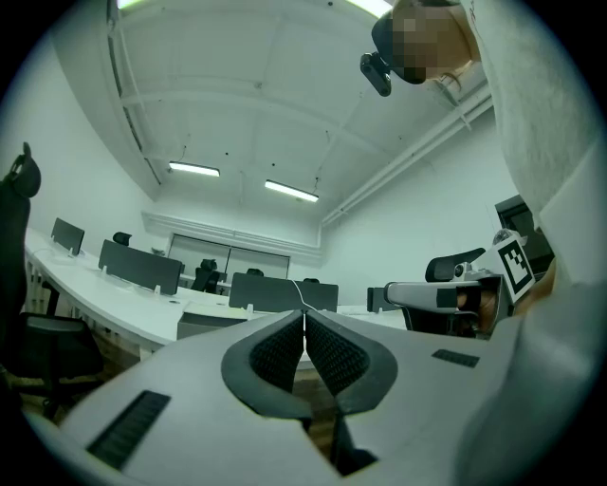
Between point <363, 145> and point <219, 183>, the nearer to the camera turns out to be point <363, 145>.
Point <331, 188> is farther from the camera than point <366, 229> by 49cm.
Point <348, 207> has a depth from the camera of 340cm.
distance from point <331, 188> to point <338, 113> is roughly 182cm
